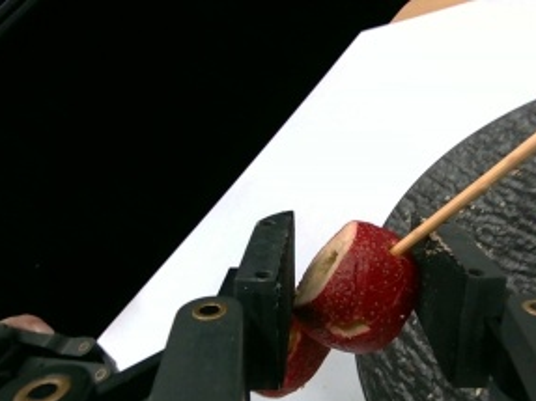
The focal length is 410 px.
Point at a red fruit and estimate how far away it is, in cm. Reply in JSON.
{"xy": [355, 297], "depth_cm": 8.5}
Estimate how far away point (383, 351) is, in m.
0.189
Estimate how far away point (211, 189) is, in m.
1.014
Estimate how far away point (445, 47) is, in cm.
37.8
